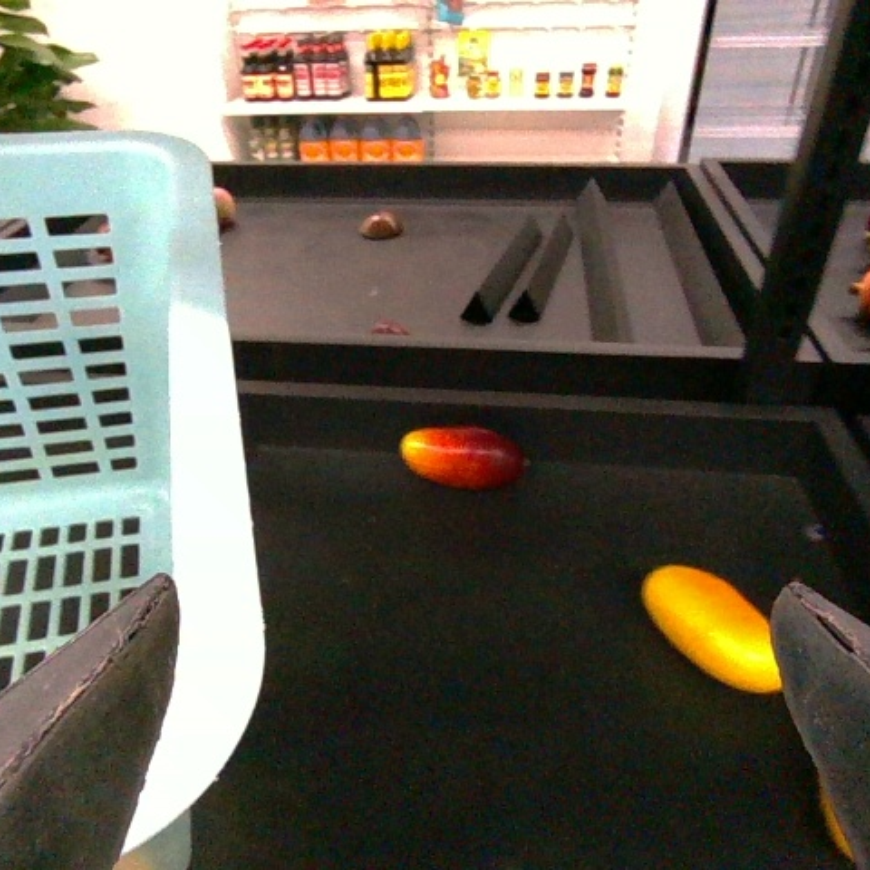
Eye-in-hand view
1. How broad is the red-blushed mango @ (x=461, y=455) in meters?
0.064
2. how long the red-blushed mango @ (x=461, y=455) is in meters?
0.126
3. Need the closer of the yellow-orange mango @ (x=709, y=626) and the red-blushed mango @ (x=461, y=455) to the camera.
yellow-orange mango
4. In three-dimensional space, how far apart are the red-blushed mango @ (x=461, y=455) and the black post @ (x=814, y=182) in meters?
0.406
